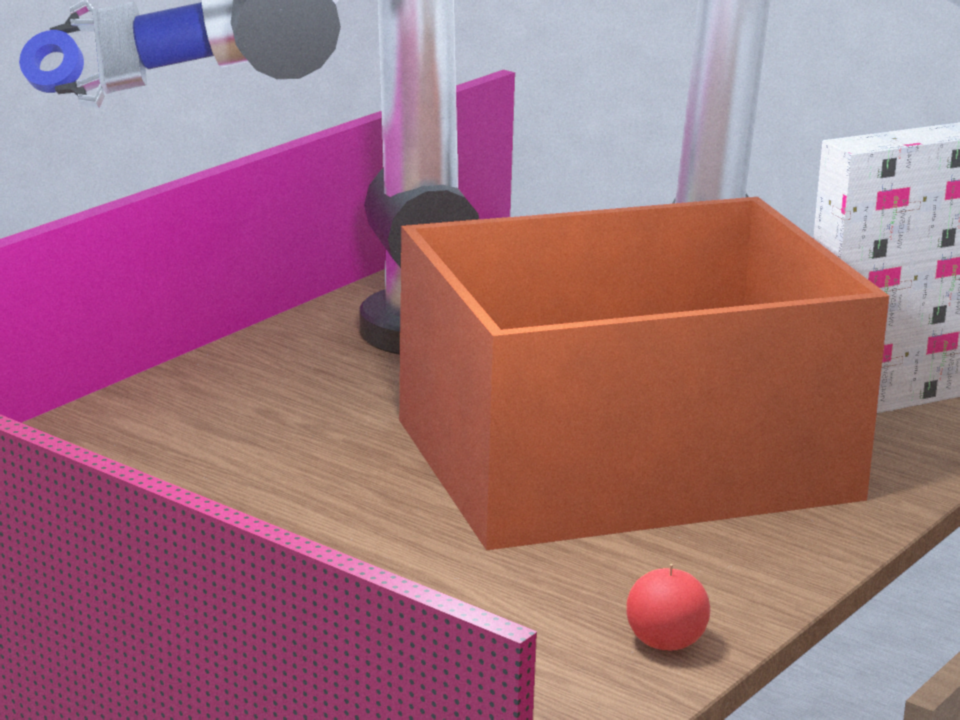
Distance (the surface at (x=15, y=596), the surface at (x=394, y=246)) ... 2.3 feet.
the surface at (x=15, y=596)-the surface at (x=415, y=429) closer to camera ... The surface at (x=15, y=596).
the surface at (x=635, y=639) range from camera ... 6.1 feet.
